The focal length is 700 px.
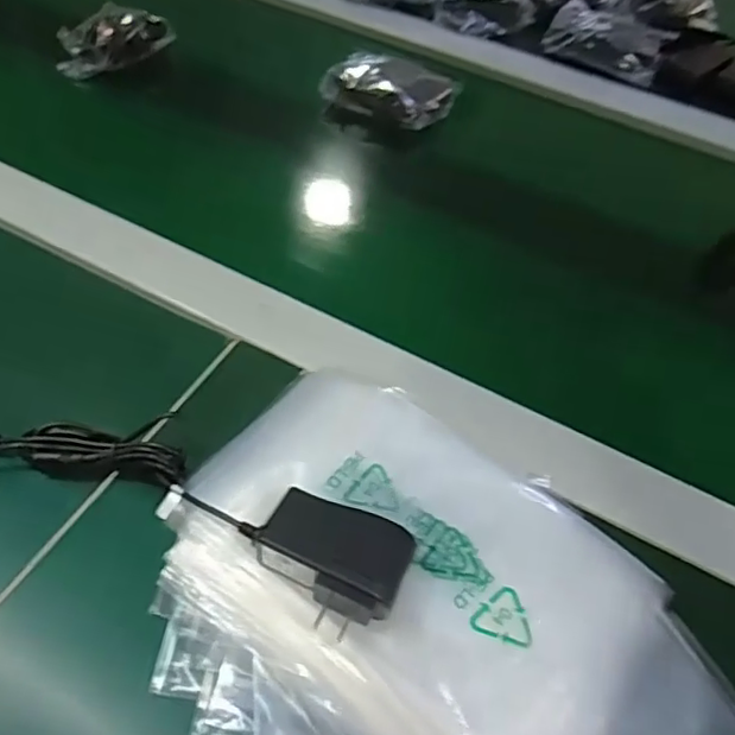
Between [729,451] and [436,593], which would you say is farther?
[729,451]

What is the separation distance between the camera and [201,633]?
14.01 inches

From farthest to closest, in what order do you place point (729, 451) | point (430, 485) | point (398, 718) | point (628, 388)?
point (628, 388)
point (729, 451)
point (430, 485)
point (398, 718)

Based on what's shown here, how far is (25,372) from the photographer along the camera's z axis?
2.081ft

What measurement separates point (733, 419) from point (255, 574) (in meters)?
0.359

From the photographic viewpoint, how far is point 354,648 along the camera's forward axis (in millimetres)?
338

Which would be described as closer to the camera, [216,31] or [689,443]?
[689,443]

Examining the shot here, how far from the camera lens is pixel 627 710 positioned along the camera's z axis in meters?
0.346

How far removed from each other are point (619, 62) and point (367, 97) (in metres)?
0.281

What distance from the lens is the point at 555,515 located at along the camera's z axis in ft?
1.276

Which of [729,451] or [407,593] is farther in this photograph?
[729,451]

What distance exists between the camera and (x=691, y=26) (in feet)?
2.504

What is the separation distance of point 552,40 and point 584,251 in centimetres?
30.7

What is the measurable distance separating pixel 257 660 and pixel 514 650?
0.127 m

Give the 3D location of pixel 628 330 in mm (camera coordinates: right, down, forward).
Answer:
(210, -30, 567)

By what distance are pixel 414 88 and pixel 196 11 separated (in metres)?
0.260

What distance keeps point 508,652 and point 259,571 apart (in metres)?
0.131

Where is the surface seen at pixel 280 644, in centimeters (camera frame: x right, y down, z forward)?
(-4.3, 13.6, 34.5)

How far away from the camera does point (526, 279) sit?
2.044 ft

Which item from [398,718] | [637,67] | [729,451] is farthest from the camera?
[637,67]

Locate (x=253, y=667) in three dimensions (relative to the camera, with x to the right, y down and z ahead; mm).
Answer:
(-56, 148, 345)

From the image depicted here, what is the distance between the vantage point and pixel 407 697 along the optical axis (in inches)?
12.80

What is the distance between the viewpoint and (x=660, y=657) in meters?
0.360
